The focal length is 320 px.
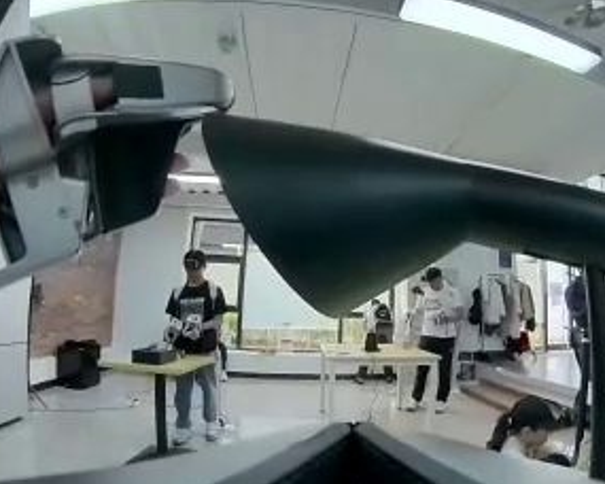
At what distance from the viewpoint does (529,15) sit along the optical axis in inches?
44.90

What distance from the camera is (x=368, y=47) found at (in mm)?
1610

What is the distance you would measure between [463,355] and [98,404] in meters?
3.99

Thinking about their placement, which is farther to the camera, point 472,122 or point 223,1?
point 472,122

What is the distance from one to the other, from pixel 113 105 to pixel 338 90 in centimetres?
211.7

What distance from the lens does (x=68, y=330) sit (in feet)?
9.83

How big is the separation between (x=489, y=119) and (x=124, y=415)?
3.53m

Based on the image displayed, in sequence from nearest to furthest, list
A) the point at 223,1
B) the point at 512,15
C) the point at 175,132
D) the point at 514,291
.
1. the point at 175,132
2. the point at 512,15
3. the point at 223,1
4. the point at 514,291

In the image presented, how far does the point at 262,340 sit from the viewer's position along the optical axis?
3678mm

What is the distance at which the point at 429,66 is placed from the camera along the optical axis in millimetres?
1661

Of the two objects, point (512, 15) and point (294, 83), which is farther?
point (294, 83)

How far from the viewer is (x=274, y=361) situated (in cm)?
360.7

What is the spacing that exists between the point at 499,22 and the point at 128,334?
4.48 meters

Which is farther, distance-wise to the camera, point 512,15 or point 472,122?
point 472,122

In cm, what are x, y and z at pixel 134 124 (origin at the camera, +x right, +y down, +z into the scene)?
(-7.6, -5.3, 13.7)

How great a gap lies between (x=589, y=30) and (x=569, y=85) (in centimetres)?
45.7

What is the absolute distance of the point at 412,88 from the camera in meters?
1.86

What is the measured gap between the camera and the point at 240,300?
376.9 centimetres

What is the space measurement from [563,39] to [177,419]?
307.4 cm

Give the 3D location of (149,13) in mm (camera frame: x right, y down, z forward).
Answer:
(-830, -1195, 1482)

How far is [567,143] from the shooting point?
1985 mm

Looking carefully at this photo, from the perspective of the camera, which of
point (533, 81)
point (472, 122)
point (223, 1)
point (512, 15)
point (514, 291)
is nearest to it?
point (512, 15)

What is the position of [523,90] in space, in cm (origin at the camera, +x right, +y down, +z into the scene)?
(133.5, -99.3, 163.4)
